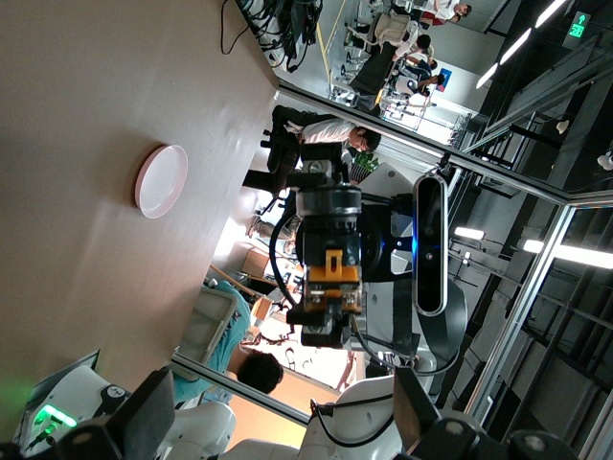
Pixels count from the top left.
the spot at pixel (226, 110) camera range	42.6in
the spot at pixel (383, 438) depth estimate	18.5in
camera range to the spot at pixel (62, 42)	19.9in
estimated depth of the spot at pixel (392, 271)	13.3in
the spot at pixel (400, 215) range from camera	13.0in
